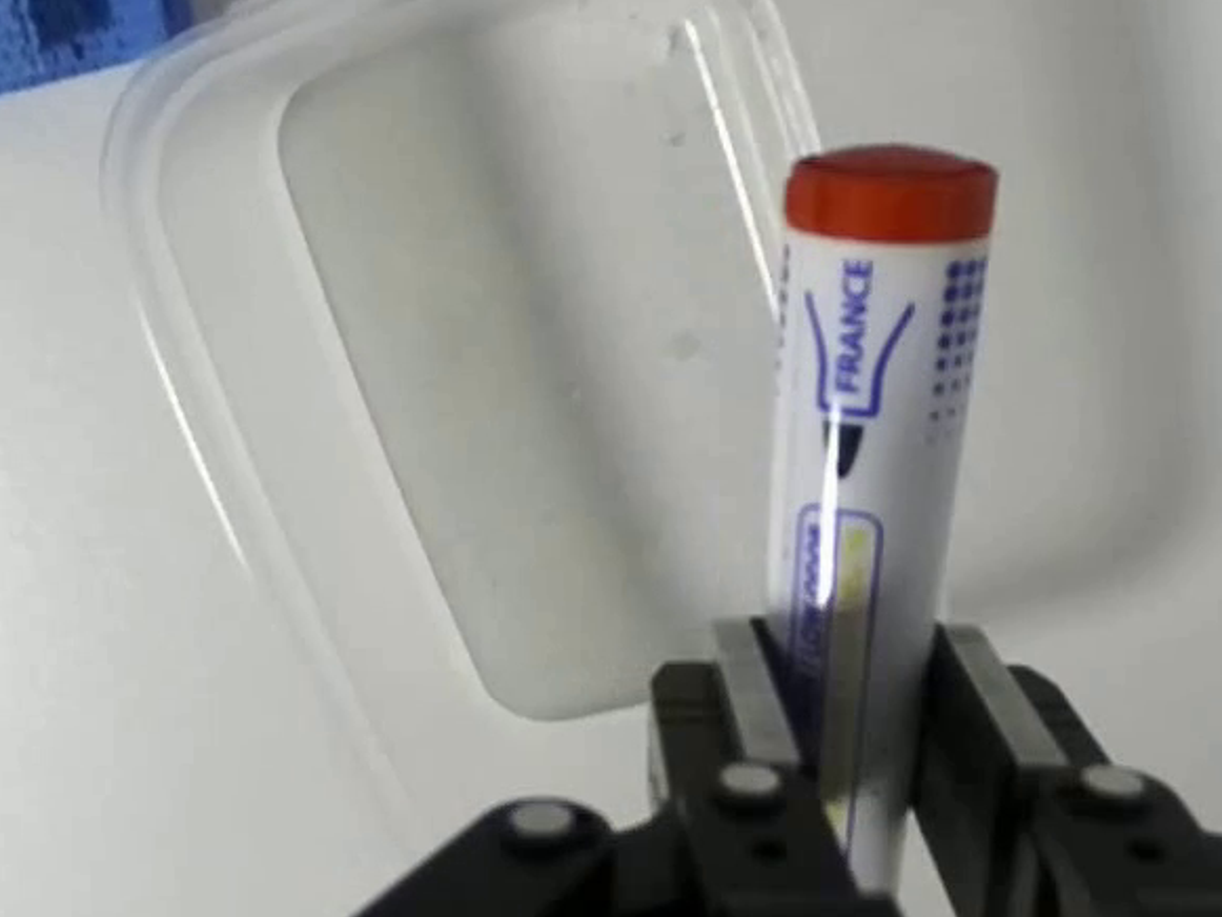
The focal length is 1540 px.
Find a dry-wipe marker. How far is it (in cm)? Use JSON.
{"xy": [888, 207], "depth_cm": 13.5}
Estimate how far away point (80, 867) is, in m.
0.361
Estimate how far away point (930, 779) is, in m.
0.155
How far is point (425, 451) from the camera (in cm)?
31.4
